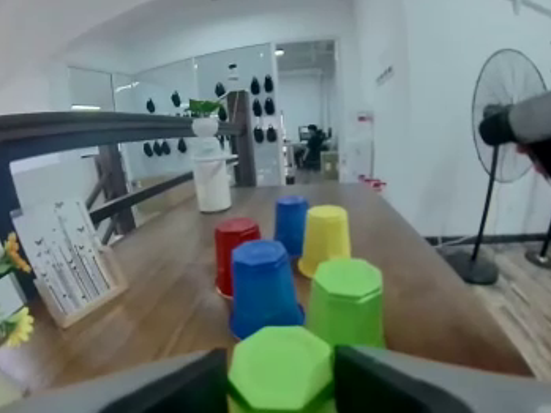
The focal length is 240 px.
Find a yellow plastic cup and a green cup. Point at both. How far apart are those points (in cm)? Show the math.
Yellow plastic cup: at (326, 240), depth ~ 27.3 cm
Green cup: at (344, 311), depth ~ 14.1 cm
Gap in the image plane ~ 4.3 cm
Depth gap = 27.3 - 14.1 = 13.2 cm
Distance = sqrt(gap in the image plane**2 + depth gap**2) = sqrt(4.3**2 + 13.2**2) = 13.9 cm
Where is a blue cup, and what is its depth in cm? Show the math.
Position in the image: (262, 276)
Edges: (233, 293), (292, 279)
Apparent size = sqrt((292 - 233)**2 + (293 - 279)**2) = 61 px
Physical size ~ 5.0 cm
Distance from the camera = focal length * physical size / apparent size = 240 * 5.0 / 61 = 19.7 cm
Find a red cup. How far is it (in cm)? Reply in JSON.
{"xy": [236, 232], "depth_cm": 24.8}
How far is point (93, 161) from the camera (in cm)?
194.6
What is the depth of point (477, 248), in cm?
136.5
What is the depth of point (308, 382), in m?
0.097
